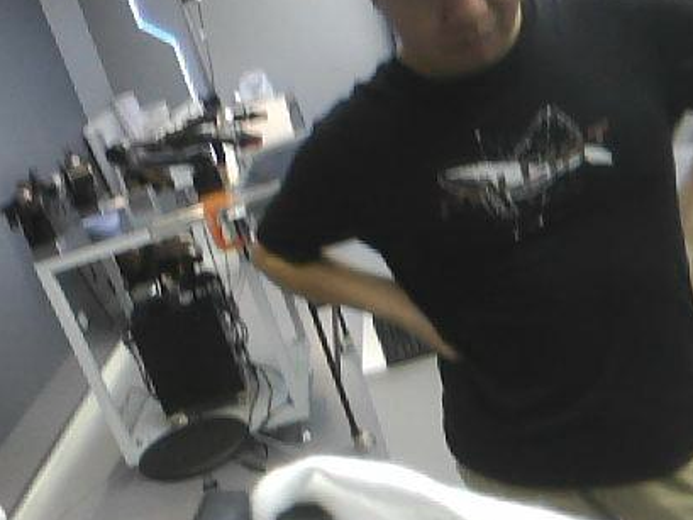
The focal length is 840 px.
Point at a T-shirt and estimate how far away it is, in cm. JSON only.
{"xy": [510, 192], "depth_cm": 83.0}
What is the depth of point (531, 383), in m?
0.95
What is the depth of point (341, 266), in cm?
102.7
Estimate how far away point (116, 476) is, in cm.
303.1
